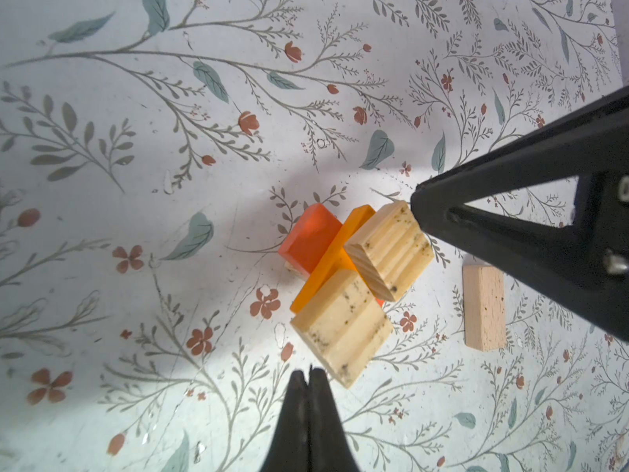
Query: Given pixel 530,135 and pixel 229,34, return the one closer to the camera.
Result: pixel 530,135
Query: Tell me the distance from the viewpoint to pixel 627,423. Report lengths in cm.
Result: 32.4
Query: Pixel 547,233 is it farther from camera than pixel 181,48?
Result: no
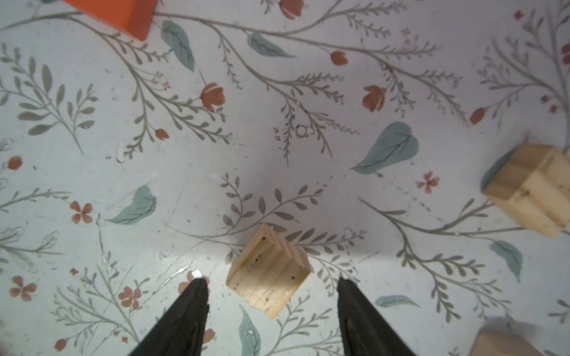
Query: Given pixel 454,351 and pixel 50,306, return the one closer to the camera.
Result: pixel 50,306
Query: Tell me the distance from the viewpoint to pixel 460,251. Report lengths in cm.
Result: 12.9
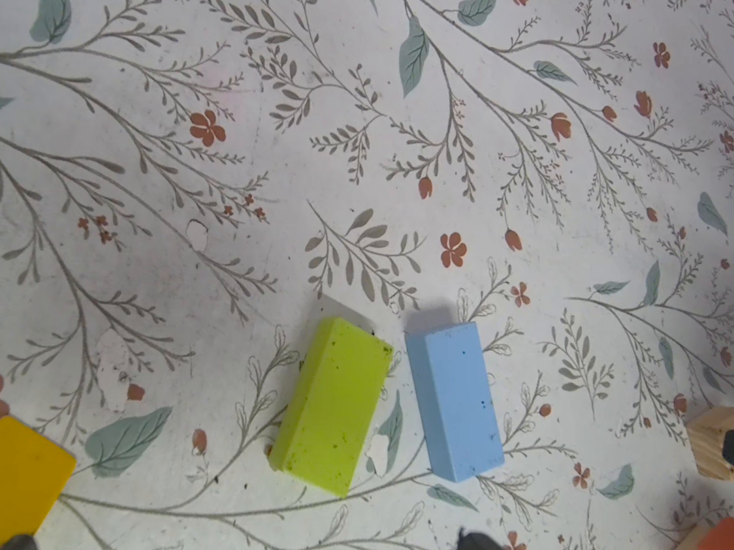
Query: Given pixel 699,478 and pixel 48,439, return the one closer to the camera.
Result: pixel 48,439
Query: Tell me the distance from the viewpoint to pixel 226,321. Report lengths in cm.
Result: 16.8
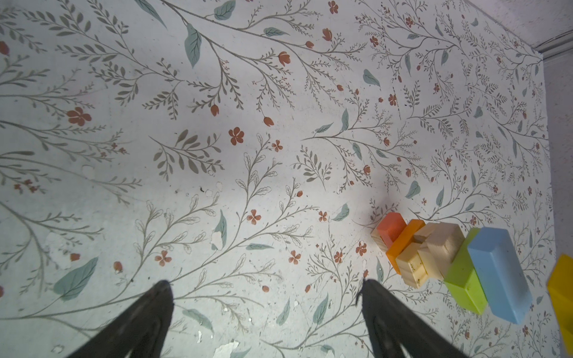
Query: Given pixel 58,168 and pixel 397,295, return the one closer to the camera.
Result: pixel 58,168
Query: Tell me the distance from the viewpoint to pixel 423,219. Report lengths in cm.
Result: 29.7
